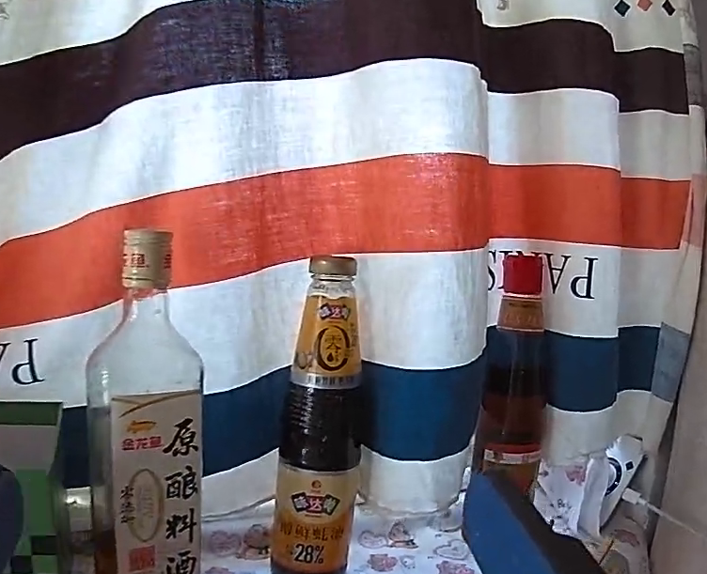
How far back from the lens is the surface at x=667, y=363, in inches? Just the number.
19.1
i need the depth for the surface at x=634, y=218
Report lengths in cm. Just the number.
49.9
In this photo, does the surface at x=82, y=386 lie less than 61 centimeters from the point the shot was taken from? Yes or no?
yes
